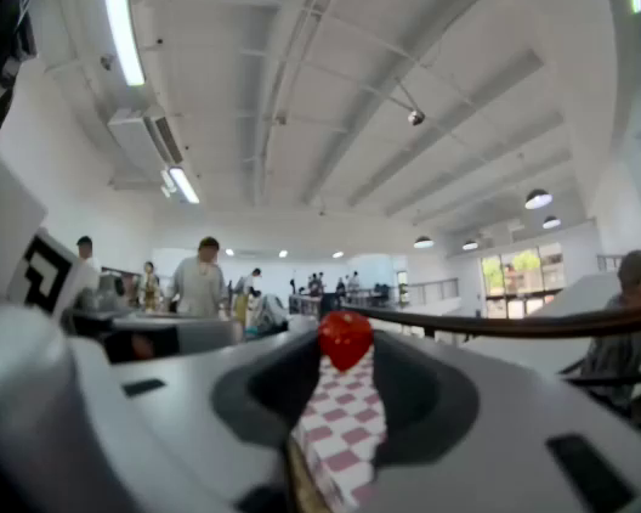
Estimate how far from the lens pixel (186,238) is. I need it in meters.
4.37 m
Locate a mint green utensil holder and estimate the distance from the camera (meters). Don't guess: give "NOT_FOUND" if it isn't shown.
NOT_FOUND
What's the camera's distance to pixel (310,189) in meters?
4.67 m
